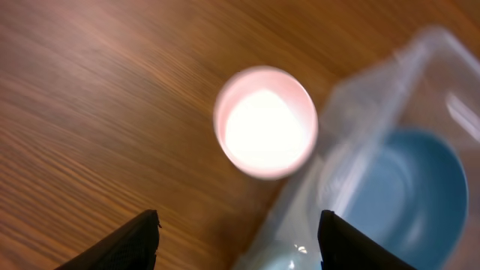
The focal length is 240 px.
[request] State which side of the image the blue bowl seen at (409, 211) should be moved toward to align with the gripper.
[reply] left
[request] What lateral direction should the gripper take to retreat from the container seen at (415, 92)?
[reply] left
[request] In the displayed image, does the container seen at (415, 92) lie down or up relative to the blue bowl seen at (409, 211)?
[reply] up
